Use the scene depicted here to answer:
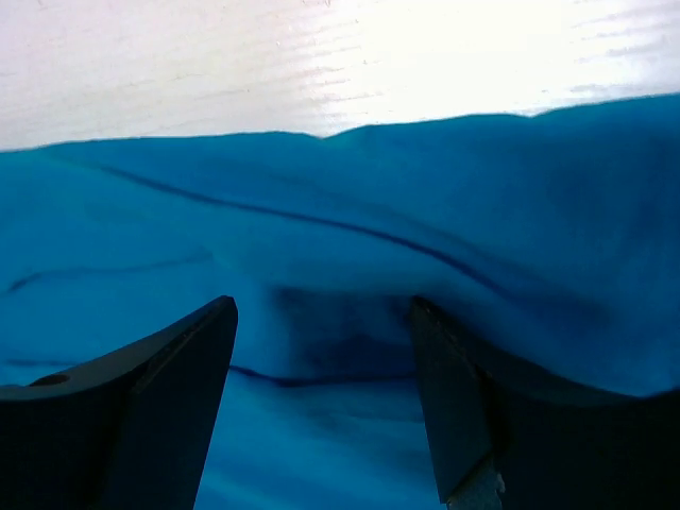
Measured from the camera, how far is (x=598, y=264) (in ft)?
0.396

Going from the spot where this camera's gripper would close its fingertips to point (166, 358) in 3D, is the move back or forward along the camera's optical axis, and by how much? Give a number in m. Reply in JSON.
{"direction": "back", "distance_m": 0.058}

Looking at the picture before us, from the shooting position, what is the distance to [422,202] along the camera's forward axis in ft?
0.441

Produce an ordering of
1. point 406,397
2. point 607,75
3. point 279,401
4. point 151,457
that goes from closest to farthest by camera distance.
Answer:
point 151,457 < point 607,75 < point 406,397 < point 279,401

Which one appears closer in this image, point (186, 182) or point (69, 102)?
point (186, 182)

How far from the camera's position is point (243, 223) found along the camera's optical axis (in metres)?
0.161

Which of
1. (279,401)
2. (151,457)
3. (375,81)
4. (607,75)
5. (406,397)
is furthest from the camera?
(279,401)

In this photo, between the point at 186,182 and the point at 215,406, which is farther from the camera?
the point at 186,182

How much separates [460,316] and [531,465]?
0.277 feet

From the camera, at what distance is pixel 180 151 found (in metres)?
0.166

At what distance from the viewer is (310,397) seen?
0.176 m

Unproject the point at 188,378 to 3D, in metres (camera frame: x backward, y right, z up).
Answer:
(-0.104, -0.038, -0.029)

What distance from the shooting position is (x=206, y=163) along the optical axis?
0.163 meters

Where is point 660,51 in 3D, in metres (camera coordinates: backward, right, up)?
(-0.104, 0.081, 0.053)

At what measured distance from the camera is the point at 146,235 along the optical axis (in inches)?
7.24

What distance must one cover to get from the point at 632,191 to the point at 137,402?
13.2 centimetres

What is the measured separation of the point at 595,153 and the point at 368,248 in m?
0.073

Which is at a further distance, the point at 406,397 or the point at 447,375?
the point at 406,397

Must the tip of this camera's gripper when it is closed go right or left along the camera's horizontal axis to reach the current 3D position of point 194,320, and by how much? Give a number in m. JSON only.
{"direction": "left", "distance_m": 0.034}

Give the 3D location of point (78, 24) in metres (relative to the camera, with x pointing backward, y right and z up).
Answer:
(-0.176, -0.112, 0.101)

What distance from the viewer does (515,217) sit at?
126 millimetres

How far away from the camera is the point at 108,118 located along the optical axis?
0.599ft

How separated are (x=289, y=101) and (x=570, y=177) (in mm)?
95

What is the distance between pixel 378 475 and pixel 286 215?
4.51 inches

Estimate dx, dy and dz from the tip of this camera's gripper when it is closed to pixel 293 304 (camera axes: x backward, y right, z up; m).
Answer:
(-0.016, -0.012, -0.001)

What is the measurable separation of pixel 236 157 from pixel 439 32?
0.271 feet

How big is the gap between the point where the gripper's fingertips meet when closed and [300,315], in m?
0.020
